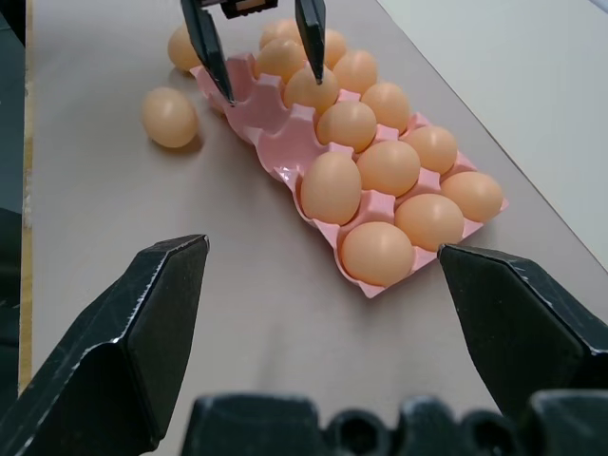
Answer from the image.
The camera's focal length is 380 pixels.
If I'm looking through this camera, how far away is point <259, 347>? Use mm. 209 mm
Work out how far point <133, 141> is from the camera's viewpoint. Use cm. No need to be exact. 29 cm
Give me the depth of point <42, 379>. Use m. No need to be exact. 0.05 m
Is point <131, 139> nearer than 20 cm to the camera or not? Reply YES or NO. NO
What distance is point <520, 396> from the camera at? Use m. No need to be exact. 0.07 m
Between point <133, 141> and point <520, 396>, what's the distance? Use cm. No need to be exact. 29 cm
